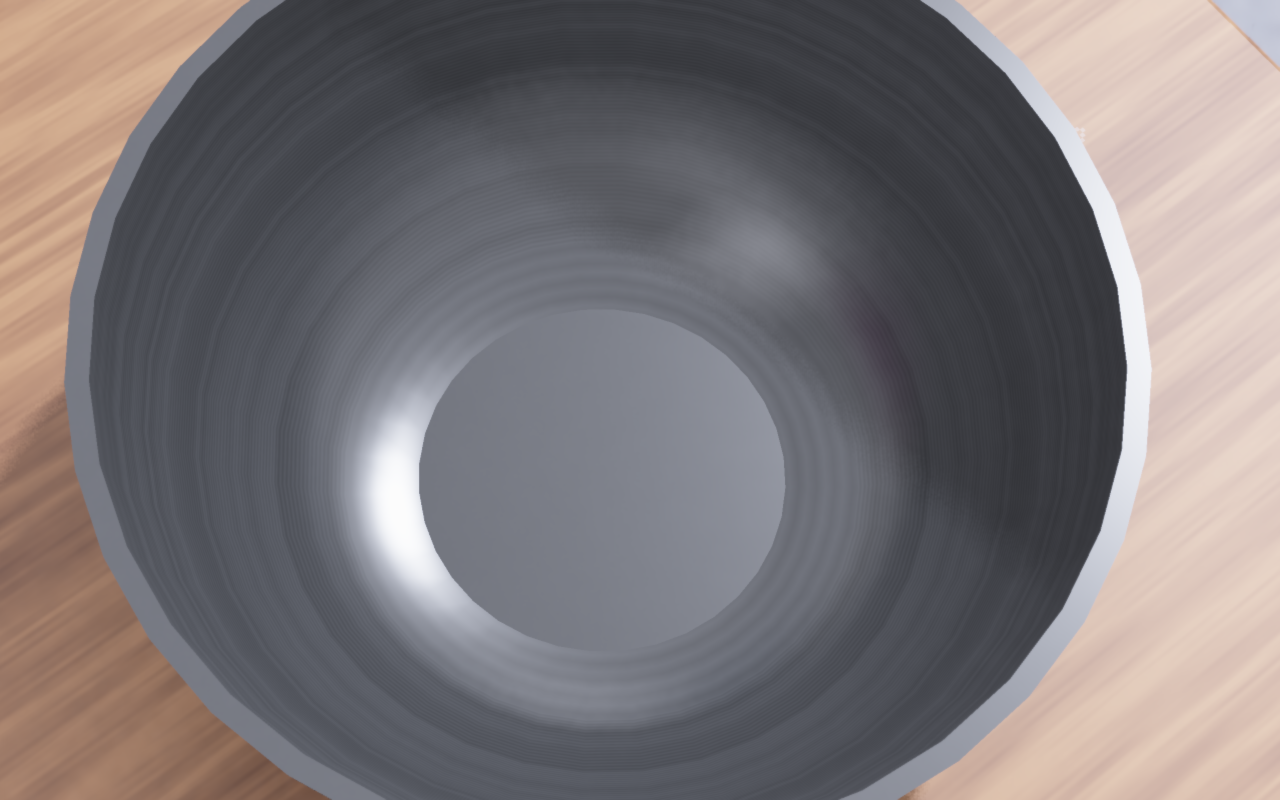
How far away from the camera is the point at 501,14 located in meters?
0.33

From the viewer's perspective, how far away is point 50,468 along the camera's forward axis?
0.34 metres

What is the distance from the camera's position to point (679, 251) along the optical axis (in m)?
0.35

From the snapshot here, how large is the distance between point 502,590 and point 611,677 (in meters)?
0.02

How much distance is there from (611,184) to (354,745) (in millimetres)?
97

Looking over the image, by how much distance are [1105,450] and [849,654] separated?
1.91 inches

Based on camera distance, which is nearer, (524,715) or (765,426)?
(524,715)

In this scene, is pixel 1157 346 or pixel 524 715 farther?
pixel 1157 346

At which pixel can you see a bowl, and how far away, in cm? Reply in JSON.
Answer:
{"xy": [608, 392], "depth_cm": 34.2}

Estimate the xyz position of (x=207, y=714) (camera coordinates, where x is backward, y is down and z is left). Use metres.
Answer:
(-0.324, 0.044, 0.060)

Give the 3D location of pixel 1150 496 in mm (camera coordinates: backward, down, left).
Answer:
(-343, 14, -75)

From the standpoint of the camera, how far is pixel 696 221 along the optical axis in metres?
0.35

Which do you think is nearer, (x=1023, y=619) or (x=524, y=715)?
(x=1023, y=619)

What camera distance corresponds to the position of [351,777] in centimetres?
28.2

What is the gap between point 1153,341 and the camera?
35.3 centimetres

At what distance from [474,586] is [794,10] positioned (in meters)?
0.09

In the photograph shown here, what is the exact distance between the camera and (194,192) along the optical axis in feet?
1.02

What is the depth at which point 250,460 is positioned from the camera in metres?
0.32
